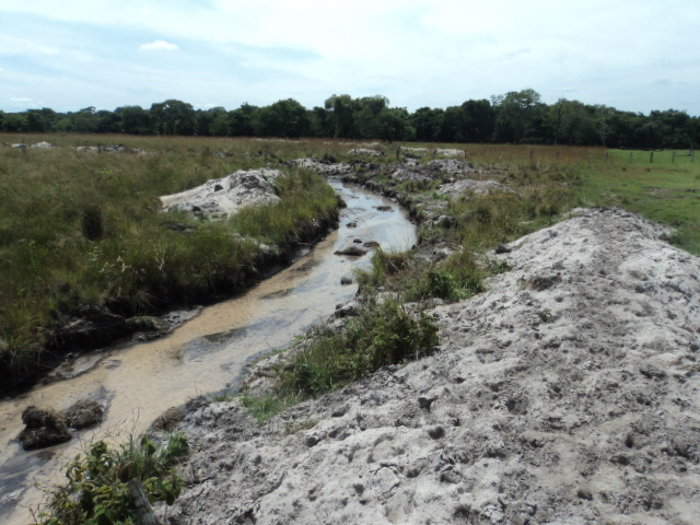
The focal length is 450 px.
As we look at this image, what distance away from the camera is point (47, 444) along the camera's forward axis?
5.55m

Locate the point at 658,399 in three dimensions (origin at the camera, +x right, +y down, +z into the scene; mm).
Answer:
(2657, 1181, 3877)

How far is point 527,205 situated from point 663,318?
9133 millimetres

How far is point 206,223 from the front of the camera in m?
12.1

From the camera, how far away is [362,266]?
1238 cm

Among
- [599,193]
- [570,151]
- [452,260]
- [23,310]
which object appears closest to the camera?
[23,310]

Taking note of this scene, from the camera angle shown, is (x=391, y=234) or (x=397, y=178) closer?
(x=391, y=234)

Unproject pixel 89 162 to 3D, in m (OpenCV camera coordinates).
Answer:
(-10.14, -3.89, 17.52)

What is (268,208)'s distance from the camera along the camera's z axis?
1420cm

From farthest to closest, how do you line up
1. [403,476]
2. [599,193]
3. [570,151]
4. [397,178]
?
[570,151], [397,178], [599,193], [403,476]

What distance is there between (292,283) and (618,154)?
1182 inches

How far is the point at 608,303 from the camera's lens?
5.59m

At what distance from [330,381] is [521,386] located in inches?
90.9

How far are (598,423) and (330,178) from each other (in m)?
28.2

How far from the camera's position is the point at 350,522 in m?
3.19

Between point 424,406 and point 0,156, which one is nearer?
point 424,406

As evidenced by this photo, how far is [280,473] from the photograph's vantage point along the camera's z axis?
3953 millimetres

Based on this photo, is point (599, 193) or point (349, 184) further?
point (349, 184)

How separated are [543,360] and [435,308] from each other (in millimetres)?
2526

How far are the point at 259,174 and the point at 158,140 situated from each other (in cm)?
2513

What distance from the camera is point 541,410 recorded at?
3.95 metres

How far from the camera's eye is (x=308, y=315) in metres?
9.48

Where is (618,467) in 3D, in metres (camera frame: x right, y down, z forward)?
(1.93, 1.48, 3.25)
